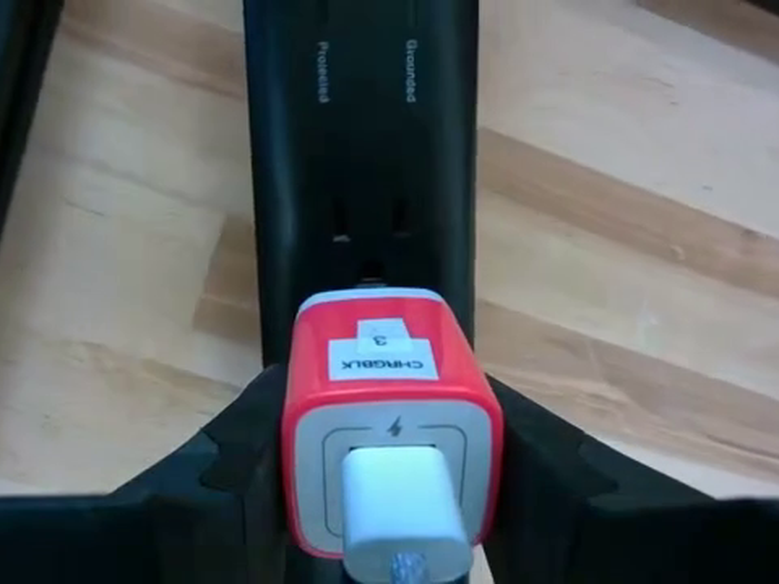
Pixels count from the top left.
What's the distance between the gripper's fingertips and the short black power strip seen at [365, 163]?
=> Around 4.6 cm.
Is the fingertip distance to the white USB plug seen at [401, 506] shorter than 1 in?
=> No.
